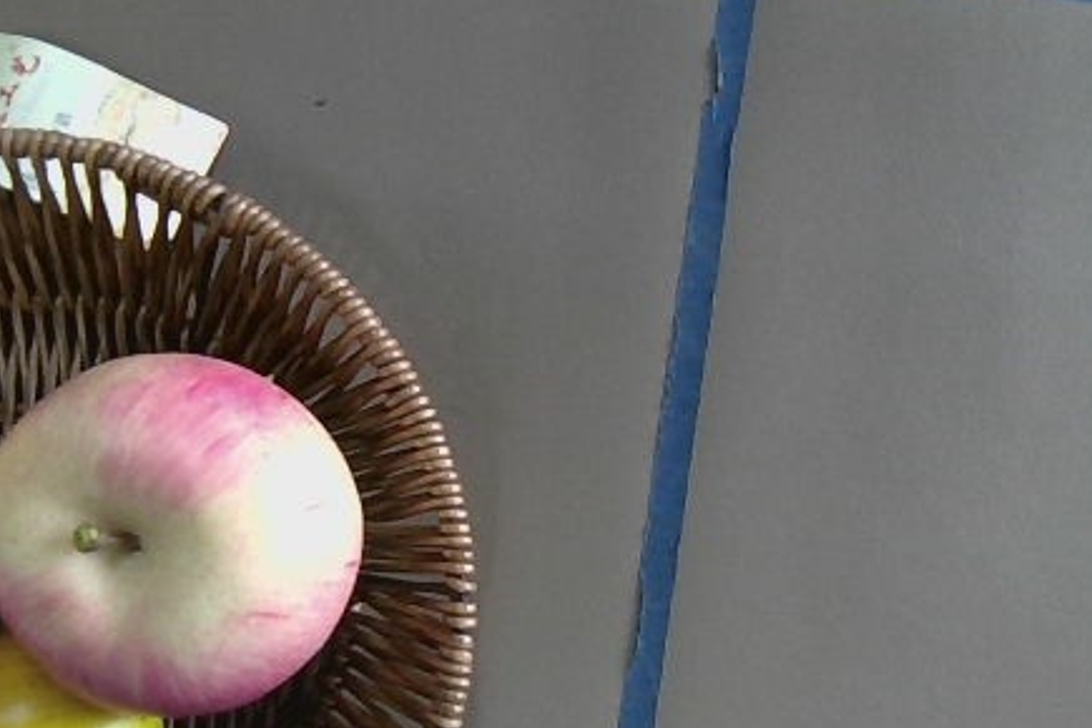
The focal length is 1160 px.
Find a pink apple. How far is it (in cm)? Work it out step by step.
Pixel: (166, 530)
Edge pixels: (39, 402), (302, 664)
Apparent size = sqrt((302 - 39)**2 + (664 - 402)**2) = 371 px
True size ~ 8.0 cm
Depth = focal length * true size / apparent size = 1160 * 8.0 / 371 = 25.0 cm
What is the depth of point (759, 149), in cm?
31.7
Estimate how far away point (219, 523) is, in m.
0.238
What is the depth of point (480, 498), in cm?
31.9
